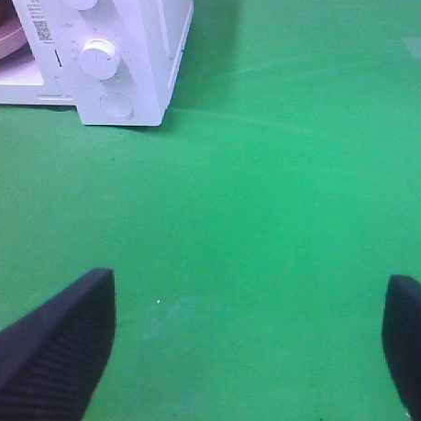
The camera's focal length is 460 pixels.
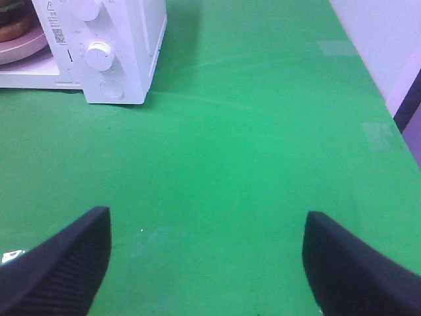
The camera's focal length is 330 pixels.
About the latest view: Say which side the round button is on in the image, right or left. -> Left.
